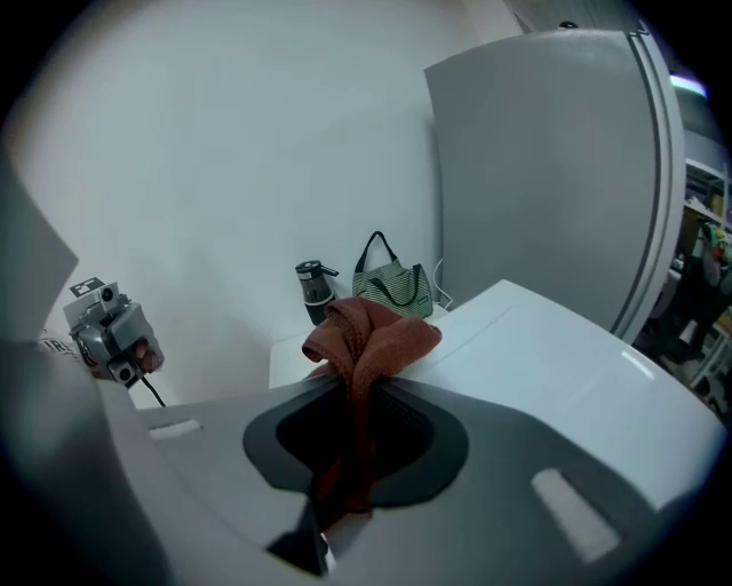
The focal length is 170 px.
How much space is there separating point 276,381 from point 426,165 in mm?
836

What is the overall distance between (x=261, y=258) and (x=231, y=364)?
0.43m

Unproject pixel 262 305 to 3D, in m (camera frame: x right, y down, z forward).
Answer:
(-0.321, 0.050, 0.498)

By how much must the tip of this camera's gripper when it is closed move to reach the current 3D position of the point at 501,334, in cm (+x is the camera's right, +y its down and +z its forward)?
(14.3, -0.8, 3.6)

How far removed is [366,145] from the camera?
16.37 inches

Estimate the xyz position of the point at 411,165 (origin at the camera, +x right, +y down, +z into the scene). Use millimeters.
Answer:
(152, -404, 483)

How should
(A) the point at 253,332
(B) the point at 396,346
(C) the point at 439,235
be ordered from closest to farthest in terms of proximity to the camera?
1. (B) the point at 396,346
2. (A) the point at 253,332
3. (C) the point at 439,235

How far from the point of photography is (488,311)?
172mm

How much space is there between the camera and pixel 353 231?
51.1cm

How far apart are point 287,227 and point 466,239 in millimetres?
497

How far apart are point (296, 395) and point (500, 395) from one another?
5.50 inches

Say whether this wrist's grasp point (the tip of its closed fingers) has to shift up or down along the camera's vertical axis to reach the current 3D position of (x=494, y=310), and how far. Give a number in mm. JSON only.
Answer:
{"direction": "up", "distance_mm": 28}

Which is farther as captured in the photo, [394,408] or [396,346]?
[396,346]

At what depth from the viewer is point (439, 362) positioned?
0.14 meters

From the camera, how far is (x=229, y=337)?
490 mm

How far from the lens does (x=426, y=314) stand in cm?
53.4

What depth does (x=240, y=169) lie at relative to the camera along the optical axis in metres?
0.33

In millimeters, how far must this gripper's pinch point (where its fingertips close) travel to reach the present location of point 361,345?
18

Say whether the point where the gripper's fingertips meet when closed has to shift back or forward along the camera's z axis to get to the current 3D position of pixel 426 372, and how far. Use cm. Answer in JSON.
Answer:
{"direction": "forward", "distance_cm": 3.2}

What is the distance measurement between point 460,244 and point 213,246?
698 mm

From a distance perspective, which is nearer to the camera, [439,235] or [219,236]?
[219,236]

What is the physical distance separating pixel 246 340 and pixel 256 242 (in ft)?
1.12

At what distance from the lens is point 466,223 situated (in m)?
0.41

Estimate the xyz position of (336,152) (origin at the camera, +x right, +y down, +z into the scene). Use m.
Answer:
(-0.076, -0.375, 0.400)

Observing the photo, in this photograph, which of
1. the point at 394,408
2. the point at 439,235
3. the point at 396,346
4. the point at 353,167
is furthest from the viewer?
the point at 439,235

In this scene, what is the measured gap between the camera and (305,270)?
429 mm

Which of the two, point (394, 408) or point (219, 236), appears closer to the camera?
point (394, 408)
